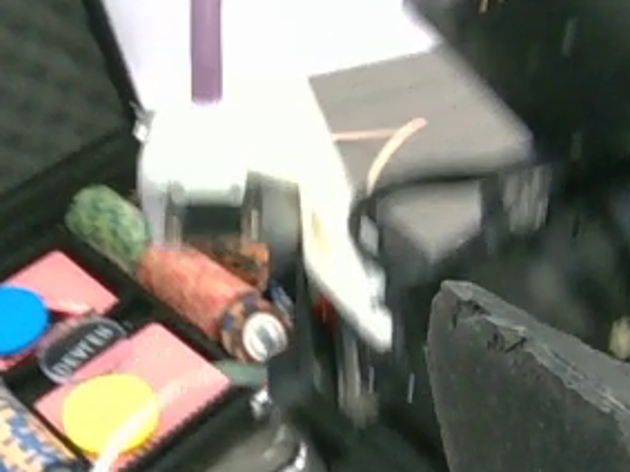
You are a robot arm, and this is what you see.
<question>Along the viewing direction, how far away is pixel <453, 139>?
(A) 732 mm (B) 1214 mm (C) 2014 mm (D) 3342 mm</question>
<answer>(A) 732 mm</answer>
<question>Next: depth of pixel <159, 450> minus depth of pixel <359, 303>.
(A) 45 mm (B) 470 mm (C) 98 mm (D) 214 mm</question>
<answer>(D) 214 mm</answer>
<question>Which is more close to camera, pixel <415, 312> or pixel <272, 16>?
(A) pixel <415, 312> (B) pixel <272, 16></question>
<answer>(A) pixel <415, 312></answer>
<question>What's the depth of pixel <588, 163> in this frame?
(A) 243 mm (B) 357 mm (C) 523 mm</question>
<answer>(A) 243 mm</answer>
